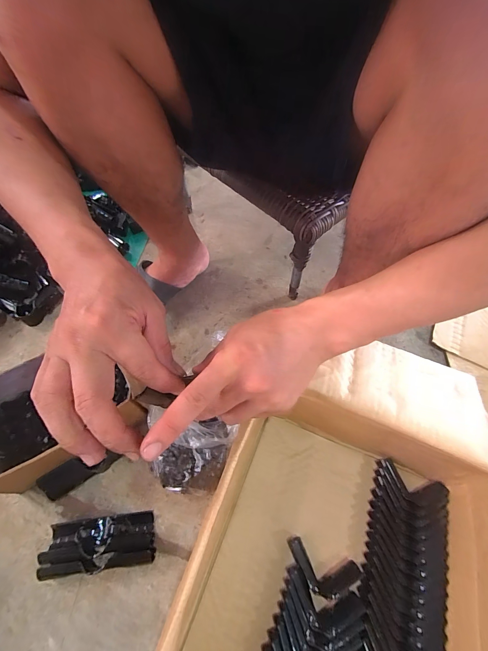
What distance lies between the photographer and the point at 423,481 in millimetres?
419

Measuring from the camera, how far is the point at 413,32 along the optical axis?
0.154m

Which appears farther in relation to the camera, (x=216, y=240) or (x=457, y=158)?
(x=216, y=240)

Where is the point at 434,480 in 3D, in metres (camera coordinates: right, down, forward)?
(0.277, 0.223, 0.402)

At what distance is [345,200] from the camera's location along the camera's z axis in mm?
434

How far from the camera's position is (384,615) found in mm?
327

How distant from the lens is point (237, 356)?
22.4cm

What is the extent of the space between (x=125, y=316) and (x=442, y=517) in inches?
18.50

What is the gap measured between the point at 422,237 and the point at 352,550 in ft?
1.303

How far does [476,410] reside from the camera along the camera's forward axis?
34.8cm

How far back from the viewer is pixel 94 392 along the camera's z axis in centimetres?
19.3

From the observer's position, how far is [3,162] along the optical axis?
0.264 m

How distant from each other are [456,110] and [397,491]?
1.411ft

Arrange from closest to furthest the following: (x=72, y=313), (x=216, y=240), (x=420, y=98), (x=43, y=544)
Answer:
(x=420, y=98) → (x=72, y=313) → (x=43, y=544) → (x=216, y=240)

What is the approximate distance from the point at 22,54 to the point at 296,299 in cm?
49.1

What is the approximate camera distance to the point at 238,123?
321mm

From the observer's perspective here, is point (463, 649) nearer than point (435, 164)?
No

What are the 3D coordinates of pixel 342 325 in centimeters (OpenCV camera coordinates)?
(8.8, -0.1, 24.4)

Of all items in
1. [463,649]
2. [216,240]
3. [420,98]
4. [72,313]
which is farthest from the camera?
[216,240]

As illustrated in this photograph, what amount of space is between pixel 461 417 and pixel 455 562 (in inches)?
6.83

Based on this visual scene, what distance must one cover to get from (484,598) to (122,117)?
596 millimetres

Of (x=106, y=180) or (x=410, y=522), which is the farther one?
(x=410, y=522)

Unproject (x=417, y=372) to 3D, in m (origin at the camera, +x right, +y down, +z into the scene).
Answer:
(0.240, 0.064, 0.379)
